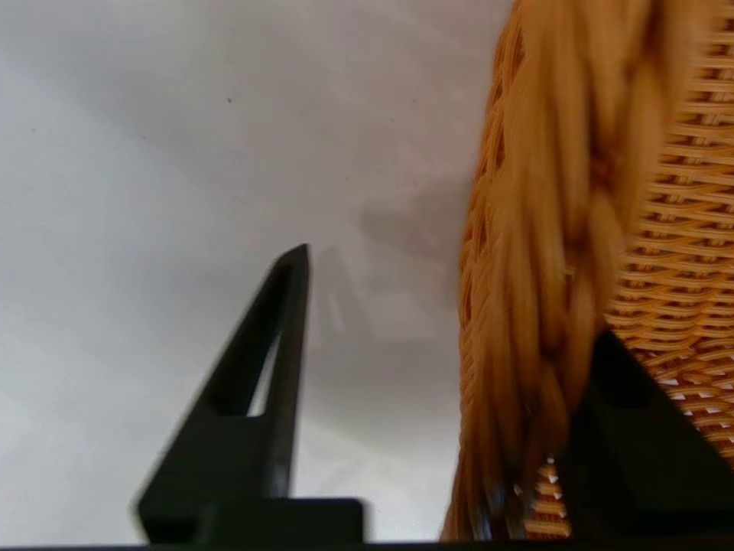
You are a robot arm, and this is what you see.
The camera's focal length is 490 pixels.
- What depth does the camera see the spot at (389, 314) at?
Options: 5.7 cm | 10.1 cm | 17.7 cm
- 17.7 cm
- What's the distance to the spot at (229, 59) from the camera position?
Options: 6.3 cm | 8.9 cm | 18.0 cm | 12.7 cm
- 12.7 cm
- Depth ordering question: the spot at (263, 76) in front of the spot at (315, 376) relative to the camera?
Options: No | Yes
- Yes
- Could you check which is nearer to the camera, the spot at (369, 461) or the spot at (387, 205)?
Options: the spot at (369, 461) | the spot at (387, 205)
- the spot at (387, 205)
